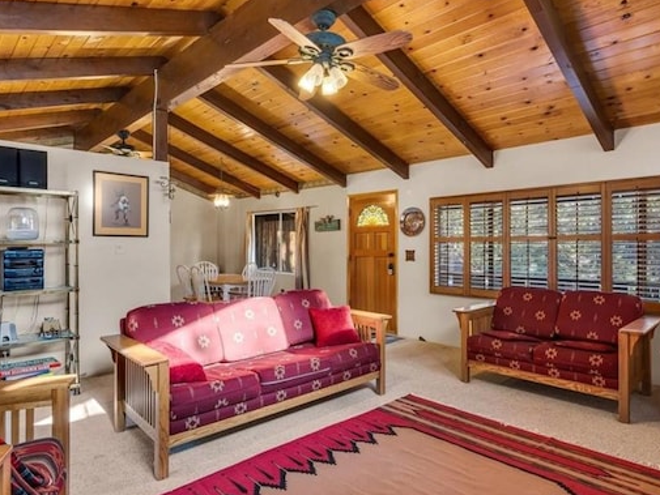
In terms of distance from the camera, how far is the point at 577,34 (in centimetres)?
315

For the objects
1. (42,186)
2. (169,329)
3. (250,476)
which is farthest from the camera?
(42,186)

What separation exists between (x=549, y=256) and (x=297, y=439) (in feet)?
11.1

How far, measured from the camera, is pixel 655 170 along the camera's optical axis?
154 inches

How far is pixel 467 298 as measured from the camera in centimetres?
529

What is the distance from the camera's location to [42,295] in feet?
13.0

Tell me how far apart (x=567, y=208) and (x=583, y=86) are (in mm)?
1470

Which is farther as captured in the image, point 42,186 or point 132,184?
point 132,184

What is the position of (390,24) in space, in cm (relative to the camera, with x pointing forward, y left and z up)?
(347, -49, 182)

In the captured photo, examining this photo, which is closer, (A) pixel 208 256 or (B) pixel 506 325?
(B) pixel 506 325

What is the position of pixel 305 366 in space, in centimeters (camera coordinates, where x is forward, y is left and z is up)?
(317, 18, -89)

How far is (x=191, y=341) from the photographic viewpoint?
3.14 meters

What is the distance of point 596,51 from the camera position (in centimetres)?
328

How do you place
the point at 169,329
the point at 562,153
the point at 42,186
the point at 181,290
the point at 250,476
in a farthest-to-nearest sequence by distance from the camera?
the point at 181,290 → the point at 562,153 → the point at 42,186 → the point at 169,329 → the point at 250,476

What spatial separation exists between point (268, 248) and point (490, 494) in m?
6.60

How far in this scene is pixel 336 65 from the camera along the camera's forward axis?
107 inches

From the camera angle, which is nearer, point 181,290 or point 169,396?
point 169,396

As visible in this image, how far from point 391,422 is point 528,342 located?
5.13 feet

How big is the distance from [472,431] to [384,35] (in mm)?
2644

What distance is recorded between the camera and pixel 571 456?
2.57m

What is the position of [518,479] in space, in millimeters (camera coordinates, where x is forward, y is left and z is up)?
(2317, -1045, -1290)

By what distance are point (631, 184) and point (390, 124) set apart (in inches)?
100

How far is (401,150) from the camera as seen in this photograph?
5604mm
